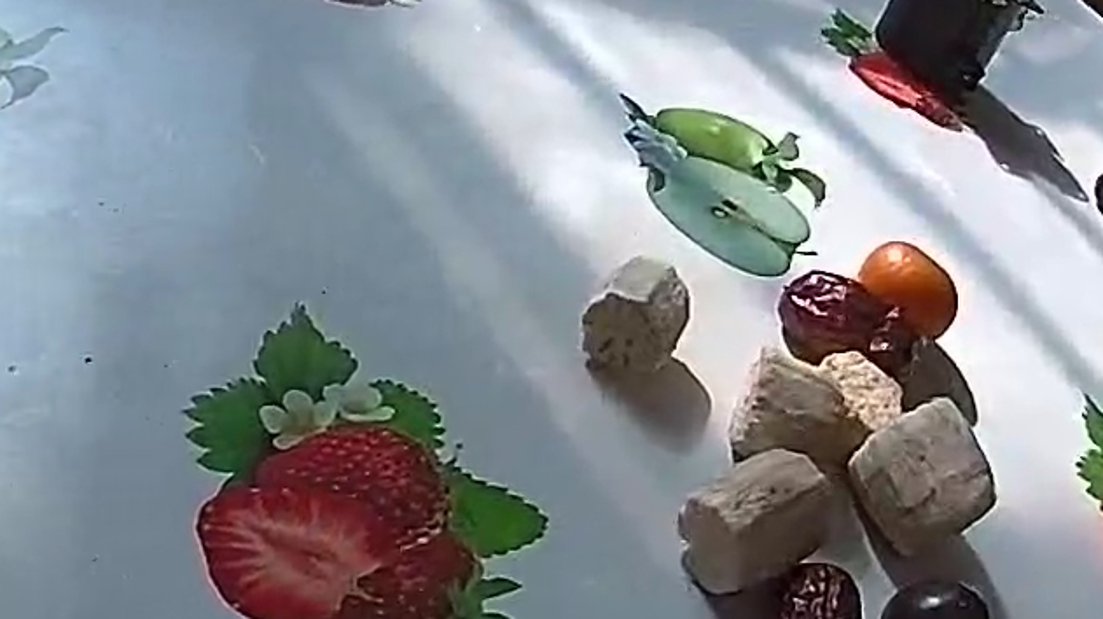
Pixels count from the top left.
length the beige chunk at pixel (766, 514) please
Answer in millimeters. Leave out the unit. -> 37
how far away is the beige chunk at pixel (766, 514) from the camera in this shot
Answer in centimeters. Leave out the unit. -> 22.1
